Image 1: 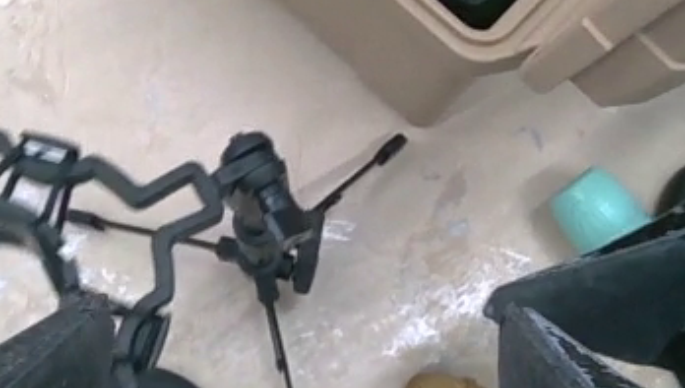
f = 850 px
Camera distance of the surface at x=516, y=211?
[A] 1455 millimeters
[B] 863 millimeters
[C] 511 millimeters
[C]

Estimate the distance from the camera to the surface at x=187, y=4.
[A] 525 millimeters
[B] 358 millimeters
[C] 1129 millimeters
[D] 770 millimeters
[A]

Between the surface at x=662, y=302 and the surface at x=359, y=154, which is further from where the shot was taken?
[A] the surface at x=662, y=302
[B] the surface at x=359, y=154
[B]

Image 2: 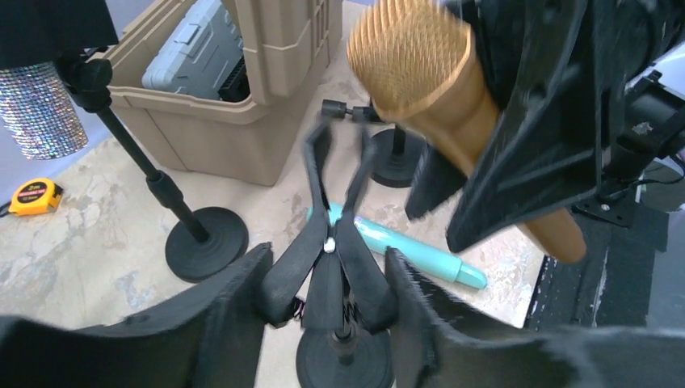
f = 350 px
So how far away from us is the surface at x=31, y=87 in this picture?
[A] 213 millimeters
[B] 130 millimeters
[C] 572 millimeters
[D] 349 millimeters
[A]

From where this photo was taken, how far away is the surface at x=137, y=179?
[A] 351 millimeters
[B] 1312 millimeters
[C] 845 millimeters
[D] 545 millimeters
[D]

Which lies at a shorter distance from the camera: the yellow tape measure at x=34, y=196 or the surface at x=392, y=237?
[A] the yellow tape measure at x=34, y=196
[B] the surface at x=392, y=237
[B]

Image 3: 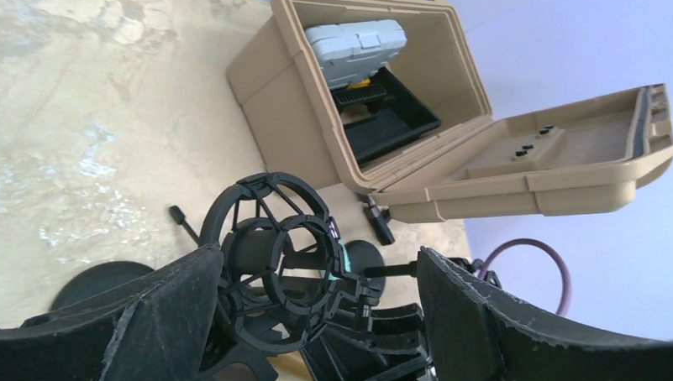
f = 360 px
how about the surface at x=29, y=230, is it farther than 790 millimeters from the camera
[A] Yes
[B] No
[B]

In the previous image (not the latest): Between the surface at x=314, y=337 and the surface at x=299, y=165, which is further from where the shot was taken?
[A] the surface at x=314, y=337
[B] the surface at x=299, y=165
[B]

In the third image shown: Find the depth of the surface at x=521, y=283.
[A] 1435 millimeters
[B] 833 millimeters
[B]

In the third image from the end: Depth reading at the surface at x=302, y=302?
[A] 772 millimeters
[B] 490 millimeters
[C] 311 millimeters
[B]

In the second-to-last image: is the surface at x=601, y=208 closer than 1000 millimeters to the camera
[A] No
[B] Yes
[B]

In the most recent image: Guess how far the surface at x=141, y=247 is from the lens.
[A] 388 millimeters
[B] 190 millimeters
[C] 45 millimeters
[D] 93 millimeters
[A]

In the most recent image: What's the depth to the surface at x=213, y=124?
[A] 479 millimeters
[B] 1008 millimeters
[A]

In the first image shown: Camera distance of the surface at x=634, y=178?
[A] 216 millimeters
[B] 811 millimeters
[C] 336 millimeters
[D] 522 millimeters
[D]

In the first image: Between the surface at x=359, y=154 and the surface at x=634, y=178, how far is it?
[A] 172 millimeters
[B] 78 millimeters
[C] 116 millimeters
[A]

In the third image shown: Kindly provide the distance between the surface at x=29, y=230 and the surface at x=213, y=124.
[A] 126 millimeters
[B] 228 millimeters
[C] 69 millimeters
[B]

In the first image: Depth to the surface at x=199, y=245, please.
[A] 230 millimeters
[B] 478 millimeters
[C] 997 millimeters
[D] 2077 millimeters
[B]

